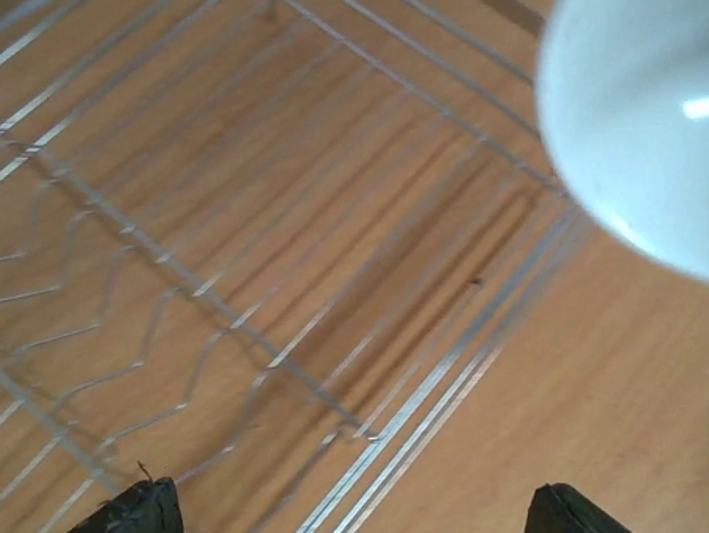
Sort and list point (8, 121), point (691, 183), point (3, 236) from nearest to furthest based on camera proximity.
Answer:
1. point (691, 183)
2. point (3, 236)
3. point (8, 121)

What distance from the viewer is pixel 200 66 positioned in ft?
1.45

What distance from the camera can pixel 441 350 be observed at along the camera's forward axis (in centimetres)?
37.0

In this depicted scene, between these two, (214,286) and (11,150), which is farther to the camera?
(11,150)

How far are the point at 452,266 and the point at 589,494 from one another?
15.6cm

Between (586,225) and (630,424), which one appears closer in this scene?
(630,424)

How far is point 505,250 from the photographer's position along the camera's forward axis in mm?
396

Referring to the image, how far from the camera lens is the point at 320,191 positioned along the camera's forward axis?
40.7 centimetres

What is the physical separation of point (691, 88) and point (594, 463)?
24.5 cm

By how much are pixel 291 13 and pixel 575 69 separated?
0.36 m

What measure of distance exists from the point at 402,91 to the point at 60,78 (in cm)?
24.0

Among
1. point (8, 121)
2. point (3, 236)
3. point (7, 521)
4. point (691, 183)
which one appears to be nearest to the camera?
point (691, 183)

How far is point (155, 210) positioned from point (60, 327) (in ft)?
0.31

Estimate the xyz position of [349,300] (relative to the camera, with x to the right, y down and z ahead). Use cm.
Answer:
(-0.3, 2.1, 37.9)

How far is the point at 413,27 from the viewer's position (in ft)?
1.51

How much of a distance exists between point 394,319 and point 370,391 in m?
0.05

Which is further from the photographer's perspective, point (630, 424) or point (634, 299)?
point (634, 299)

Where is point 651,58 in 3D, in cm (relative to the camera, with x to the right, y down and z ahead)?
(7.7, -5.4, 16.2)

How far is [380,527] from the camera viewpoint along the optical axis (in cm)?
33.0

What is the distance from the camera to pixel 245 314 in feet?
1.22

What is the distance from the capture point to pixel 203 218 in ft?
1.30

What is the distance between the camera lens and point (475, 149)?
0.42 metres

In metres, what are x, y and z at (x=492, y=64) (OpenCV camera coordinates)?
(0.100, -0.146, 0.452)
